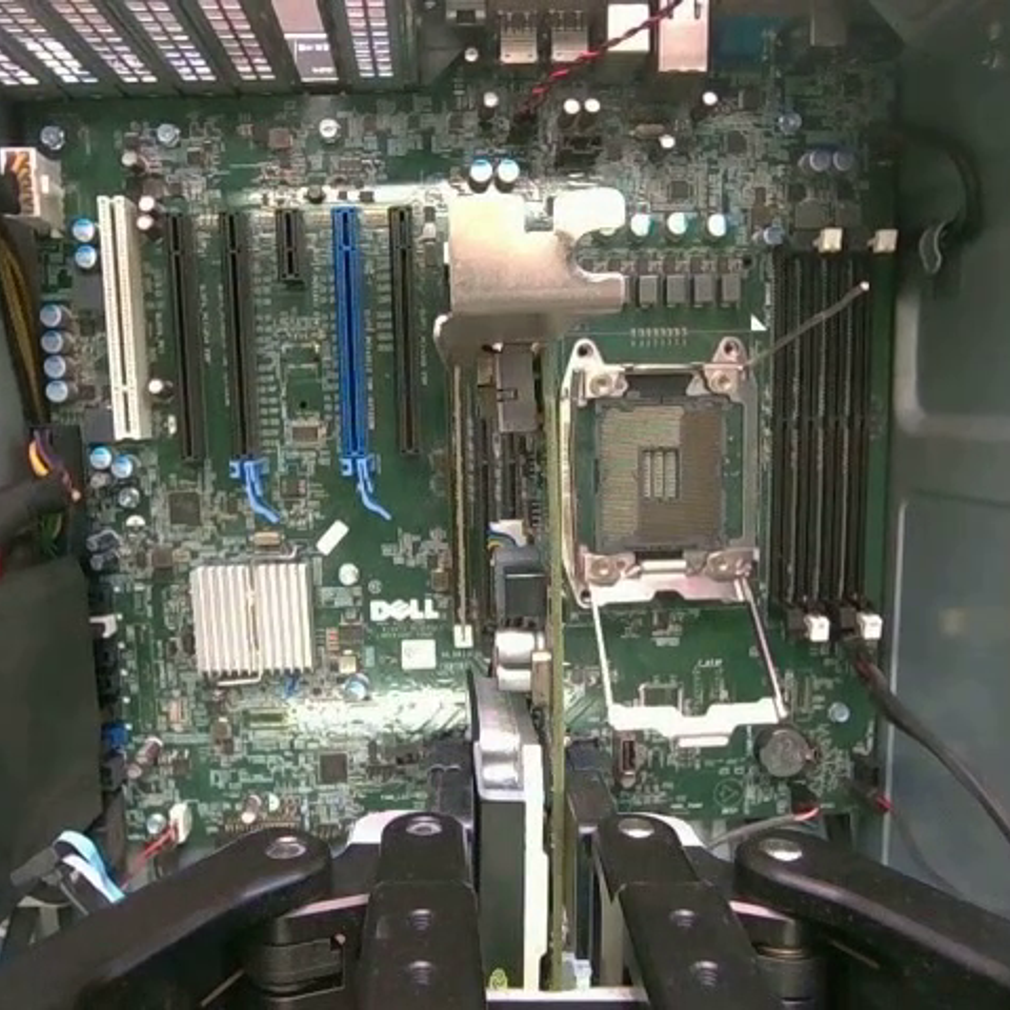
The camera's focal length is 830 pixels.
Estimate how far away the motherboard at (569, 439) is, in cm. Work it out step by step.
Physical size ≈ 30.4 cm
Endpoints: (90, 473), (886, 418)
Size in the image = sqrt((886 - 90)^2 + (473 - 418)^2) = 798 px
Distance = focal length * physical size / size in the image = 830 * 30.4 / 798 = 31.6 cm
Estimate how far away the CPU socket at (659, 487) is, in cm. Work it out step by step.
Physical size ≈ 8.6 cm
Endpoints: (658, 366), (661, 593)
Size in the image = sqrt((661 - 658)^2 + (593 - 366)^2) = 227 px
Distance = focal length * physical size / size in the image = 830 * 8.6 / 227 = 31.4 cm
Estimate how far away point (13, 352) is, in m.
0.296
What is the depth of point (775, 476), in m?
0.320
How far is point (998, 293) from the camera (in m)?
0.265
